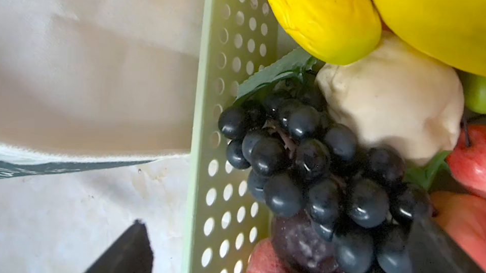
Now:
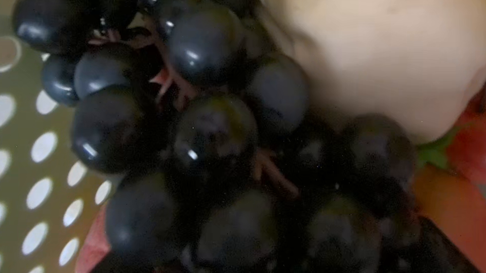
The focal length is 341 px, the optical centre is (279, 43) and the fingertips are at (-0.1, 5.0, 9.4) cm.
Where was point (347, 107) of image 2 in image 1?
[370, 145]
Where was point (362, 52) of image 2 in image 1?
[370, 117]
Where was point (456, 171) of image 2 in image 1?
[465, 188]
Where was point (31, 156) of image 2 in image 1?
[223, 196]
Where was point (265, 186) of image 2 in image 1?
[332, 180]
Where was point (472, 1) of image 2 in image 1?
[411, 86]
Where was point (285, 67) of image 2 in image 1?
[340, 128]
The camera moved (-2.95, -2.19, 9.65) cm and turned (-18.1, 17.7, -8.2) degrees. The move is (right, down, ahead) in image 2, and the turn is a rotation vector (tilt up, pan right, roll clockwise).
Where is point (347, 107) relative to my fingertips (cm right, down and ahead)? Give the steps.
In image 1: (370, 145)
Lens distortion: small
Without the rotation = (370, 145) rotated by (18.1, -17.7, 8.2) degrees = (254, 36)
Shift in x = 254 - 347 = -93 px
Pixels from centre = 254 - 279 = -25 px
Depth = (focal length * move right - pixels from centre * move ahead) / shift = (341 * (-2.95) - (-25) * 9.65) / (-93) = (-1005.95 - (-241.25)) / (-93) = -764.7 / (-93) = 8.2 cm
Right of the camera = (x - centre x) * depth / focal length = (347 - 279) * 8.2 / 341 = 1.6 cm
Down from the camera = (y - centre y) * depth / focal length = (107 - 43) * 8.2 / 341 = 1.5 cm
Offset = (right, down, depth) - fingertips = (1.6, 1.5, 8.2) - (-0.1, 5.0, 9.4) = (1.7, -3.5, -1.2) cm
If I closed now, would that point be between the fingertips? no
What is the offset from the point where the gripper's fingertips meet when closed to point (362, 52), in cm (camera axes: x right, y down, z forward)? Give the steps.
In image 1: (370, 117)
Lens distortion: small
Without the rotation = (370, 117) rotated by (18.1, -17.7, 8.2) degrees = (258, 11)
Shift in x = 258 - 362 = -104 px
Pixels from centre = 258 - 279 = -21 px
Depth = (focal length * move right - pixels from centre * move ahead) / shift = (341 * (-2.95) - (-21) * 9.65) / (-104) = (-1005.95 - (-202.65)) / (-104) = -803.3 / (-104) = 7.7 cm
Right of the camera = (x - centre x) * depth / focal length = (362 - 279) * 7.7 / 341 = 1.9 cm
Down from the camera = (y - centre y) * depth / focal length = (52 - 43) * 7.7 / 341 = 0.2 cm
Offset = (right, down, depth) - fingertips = (1.9, 0.2, 7.7) - (-0.1, 5.0, 9.4) = (2.0, -4.8, -1.7) cm
If I closed now, would that point be between the fingertips? no
